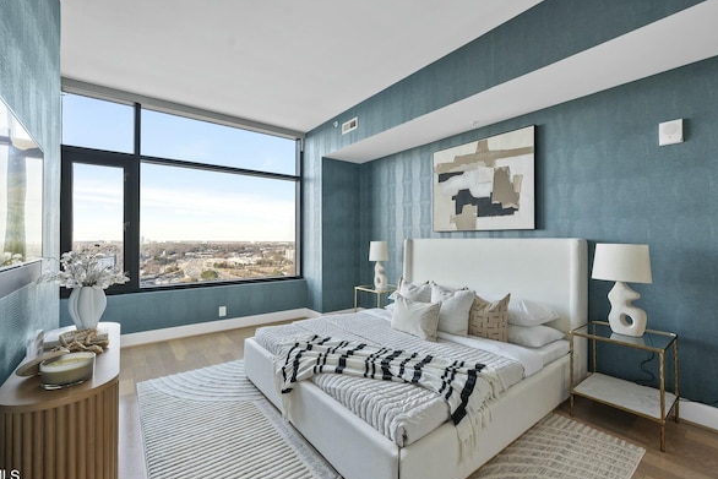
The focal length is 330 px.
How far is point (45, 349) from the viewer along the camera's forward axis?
1.73 metres

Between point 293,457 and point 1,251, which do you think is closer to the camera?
point 1,251

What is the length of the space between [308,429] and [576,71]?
3020mm

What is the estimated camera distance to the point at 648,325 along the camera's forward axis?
2.39 m

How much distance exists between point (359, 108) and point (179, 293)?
10.6 feet

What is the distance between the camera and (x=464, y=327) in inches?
105

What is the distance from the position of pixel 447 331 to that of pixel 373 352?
79 centimetres

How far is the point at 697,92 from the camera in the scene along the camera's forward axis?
7.08ft

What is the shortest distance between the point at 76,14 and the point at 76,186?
1.86 metres

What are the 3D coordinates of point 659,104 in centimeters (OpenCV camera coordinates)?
(219, -98, 231)

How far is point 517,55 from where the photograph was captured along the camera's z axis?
7.88 feet

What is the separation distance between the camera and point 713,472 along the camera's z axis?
1.73 meters

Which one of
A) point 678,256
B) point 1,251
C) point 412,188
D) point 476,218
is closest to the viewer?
point 1,251

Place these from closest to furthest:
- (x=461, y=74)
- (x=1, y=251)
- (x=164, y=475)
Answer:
(x=1, y=251)
(x=164, y=475)
(x=461, y=74)

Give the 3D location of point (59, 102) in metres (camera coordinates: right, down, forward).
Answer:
(-2.30, -1.06, 2.63)

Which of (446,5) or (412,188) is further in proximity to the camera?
(412,188)

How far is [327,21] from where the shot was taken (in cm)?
256

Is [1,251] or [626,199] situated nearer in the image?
[1,251]

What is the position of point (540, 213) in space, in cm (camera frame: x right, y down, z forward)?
(169, -24, 299)

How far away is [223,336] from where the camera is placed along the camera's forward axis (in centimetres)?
428

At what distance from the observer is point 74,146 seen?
144 inches

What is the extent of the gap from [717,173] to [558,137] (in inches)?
42.6

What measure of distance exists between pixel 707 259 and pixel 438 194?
93.0 inches
